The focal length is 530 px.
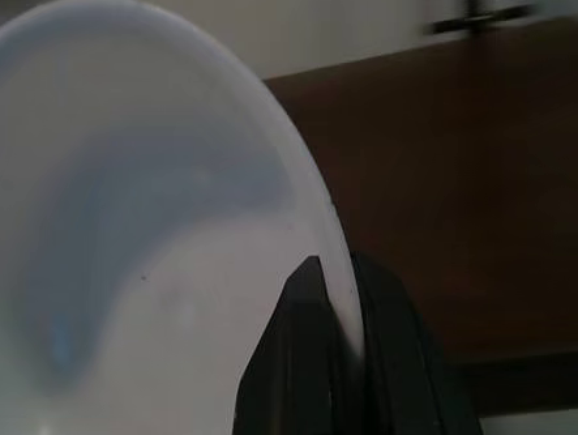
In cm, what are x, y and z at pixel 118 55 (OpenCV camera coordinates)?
(-3.7, -3.5, 11.3)

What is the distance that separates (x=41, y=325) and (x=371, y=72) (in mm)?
760

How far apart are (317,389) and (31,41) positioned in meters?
0.098

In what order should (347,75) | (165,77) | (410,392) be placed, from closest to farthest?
(410,392) < (165,77) < (347,75)

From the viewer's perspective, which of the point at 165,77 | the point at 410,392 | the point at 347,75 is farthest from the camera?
the point at 347,75

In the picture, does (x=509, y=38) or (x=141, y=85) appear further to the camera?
(x=509, y=38)

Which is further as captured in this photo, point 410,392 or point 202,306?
point 202,306

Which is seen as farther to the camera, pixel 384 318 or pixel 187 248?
pixel 187 248

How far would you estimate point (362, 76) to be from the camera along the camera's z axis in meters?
0.830

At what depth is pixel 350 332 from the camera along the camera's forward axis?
8.0cm

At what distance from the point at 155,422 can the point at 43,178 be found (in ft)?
0.238

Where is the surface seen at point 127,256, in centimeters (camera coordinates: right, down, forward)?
(-4.4, 1.1, 14.4)

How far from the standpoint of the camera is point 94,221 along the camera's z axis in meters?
0.146

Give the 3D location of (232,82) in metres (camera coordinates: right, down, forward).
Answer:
(-0.009, -0.022, 0.085)

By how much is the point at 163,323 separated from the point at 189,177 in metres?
0.040

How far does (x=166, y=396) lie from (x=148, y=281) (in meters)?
0.030

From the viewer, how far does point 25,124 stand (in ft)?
0.437

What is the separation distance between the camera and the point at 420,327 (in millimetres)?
78

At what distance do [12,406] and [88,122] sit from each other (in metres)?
0.084

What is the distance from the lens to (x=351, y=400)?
77 millimetres

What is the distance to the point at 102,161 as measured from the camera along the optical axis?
13.8cm

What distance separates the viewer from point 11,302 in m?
0.151

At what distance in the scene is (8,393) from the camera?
14.9 cm
